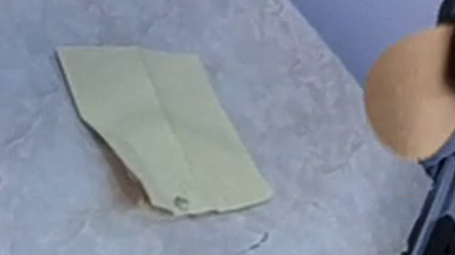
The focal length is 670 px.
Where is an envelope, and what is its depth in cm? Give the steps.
Location: (165, 131)
Edge pixels: (116, 46), (209, 213)
Apparent span = sqrt((209 - 116)^2 + (213 - 46)^2) = 191 px
True span ≈ 11.6 cm
Distance = focal length * true span / apparent span = 670 * 11.6 / 191 = 40.7 cm
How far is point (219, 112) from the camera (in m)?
0.43
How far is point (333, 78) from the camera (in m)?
0.56
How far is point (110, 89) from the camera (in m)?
0.37
